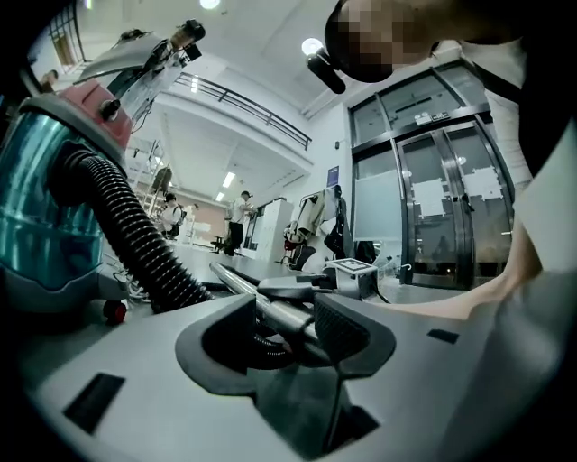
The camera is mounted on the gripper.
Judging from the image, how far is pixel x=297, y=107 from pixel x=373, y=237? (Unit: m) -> 4.63 m.
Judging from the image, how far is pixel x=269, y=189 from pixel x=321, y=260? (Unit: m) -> 3.88 m.
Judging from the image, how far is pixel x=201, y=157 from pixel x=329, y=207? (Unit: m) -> 4.17 m.
